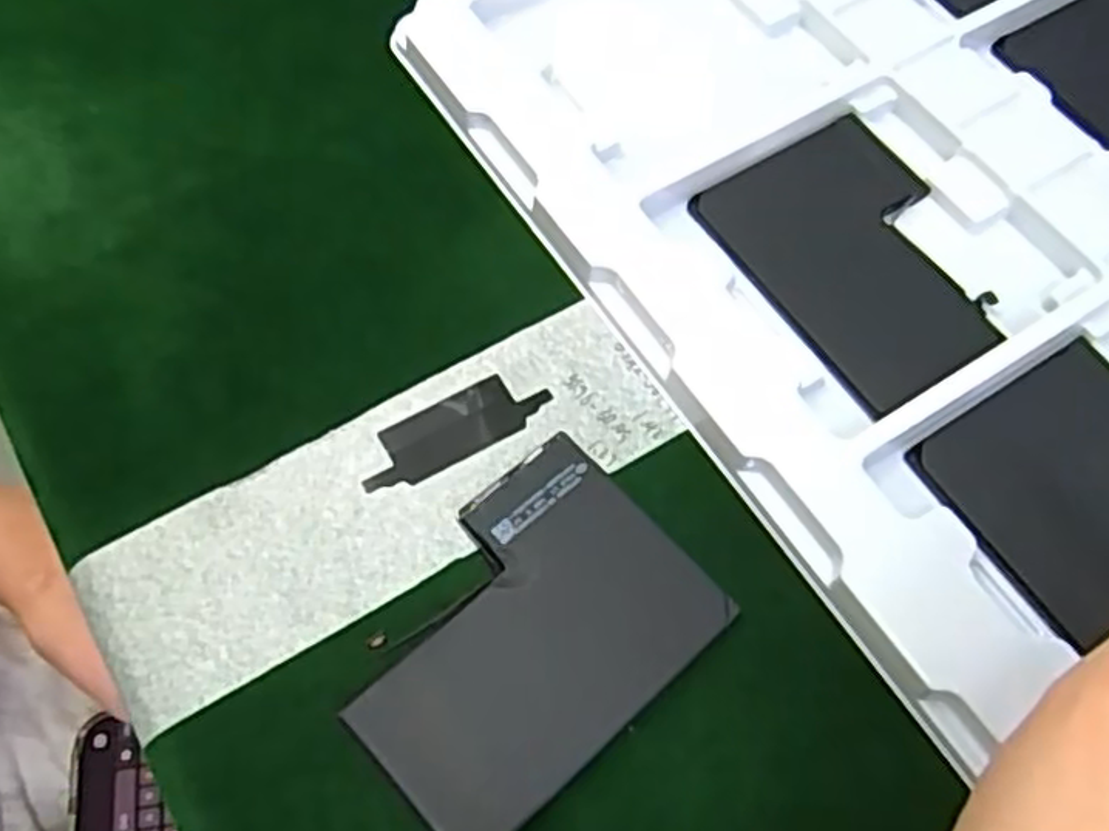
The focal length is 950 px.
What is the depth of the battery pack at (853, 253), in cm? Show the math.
Opposite edges: (765, 157), (955, 372)
True size: about 8.8 cm
Size in pixels = sqrt((955 - 765)^2 + (372 - 157)^2) = 287 px
Distance from the camera = focal length * true size / size in pixels = 950 * 8.8 / 287 = 29.1 cm
